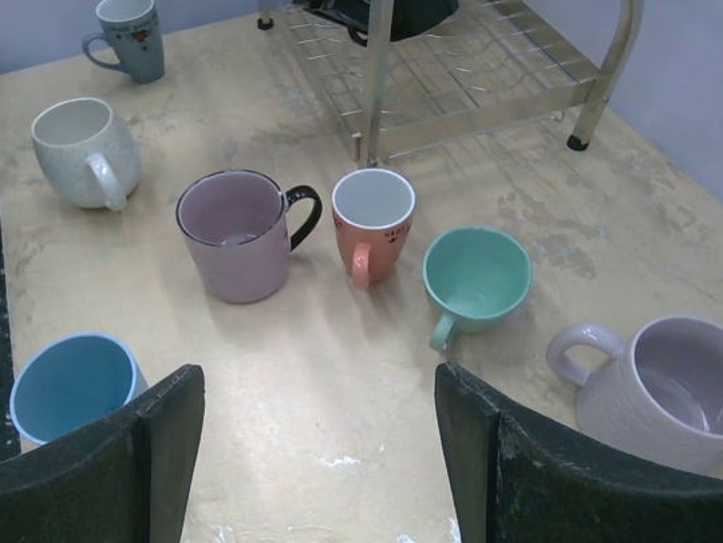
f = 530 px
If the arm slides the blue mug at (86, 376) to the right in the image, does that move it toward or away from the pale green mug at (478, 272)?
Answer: toward
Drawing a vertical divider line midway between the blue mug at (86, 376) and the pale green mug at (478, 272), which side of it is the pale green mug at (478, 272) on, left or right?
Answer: right
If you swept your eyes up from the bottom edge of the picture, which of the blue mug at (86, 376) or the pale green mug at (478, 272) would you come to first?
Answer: the blue mug
